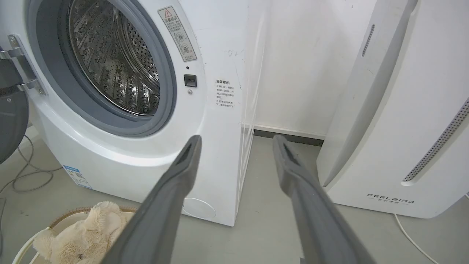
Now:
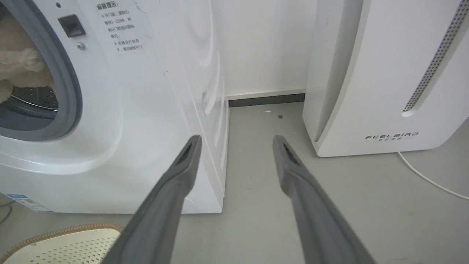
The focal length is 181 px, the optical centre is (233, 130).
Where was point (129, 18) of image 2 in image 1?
[232, 91]
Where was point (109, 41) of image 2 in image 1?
[214, 98]
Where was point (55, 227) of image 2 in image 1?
[90, 201]
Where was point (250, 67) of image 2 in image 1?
[280, 107]
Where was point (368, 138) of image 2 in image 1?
[370, 195]
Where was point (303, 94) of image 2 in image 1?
[322, 140]
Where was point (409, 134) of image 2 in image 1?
[406, 201]
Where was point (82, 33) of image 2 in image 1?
[195, 86]
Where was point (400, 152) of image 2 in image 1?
[396, 214]
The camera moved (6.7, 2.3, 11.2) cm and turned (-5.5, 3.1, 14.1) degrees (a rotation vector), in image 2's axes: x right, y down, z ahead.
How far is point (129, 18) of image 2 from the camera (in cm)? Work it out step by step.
Same point in image 1: (232, 91)
Lens distortion: small
With the camera's turn undone = (232, 91) rotated by (5.5, -3.1, -14.1) degrees = (210, 75)
Shift in x = 210 - 129 = 81 px
Pixels from centre = 210 - 233 = -23 px
Depth = (focal length · move right - pixels from centre · move ahead) / shift = (181 · 6.7 - (-23) · 11.2) / 81 = (1212.7 - (-257.6)) / 81 = 1470.3 / 81 = 18.2 cm
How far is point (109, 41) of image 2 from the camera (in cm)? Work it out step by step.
Same point in image 1: (214, 98)
Lens distortion: small
With the camera's turn undone = (214, 98) rotated by (5.5, -3.1, -14.1) degrees = (194, 87)
Shift in x = 194 - 109 = 85 px
Pixels from centre = 194 - 233 = -39 px
Depth = (focal length · move right - pixels from centre · move ahead) / shift = (181 · 6.7 - (-39) · 11.2) / 85 = (1212.7 - (-436.8)) / 85 = 1649.5 / 85 = 19.4 cm
